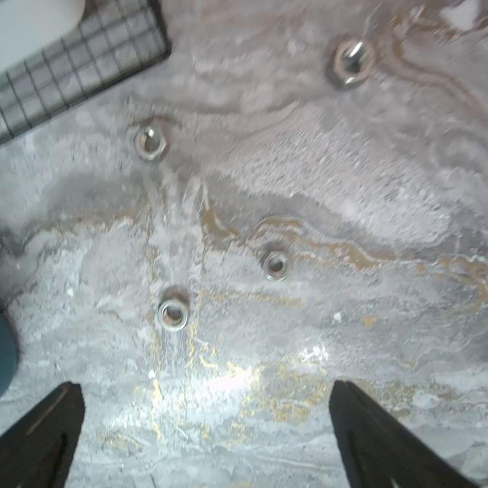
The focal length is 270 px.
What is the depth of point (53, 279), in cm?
21.3
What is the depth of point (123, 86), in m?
0.194
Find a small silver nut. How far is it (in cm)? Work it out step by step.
Position in the image: (353, 56)
Edges: (332, 56), (371, 71)
Size in pixels = √((371 − 332)² + (71 − 56)²) = 42 px
Actual size ≈ 2.6 cm
Distance from the camera = focal length × actual size / size in pixels = 270 × 2.6 / 42 = 16.7 cm
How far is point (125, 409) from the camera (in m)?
0.216
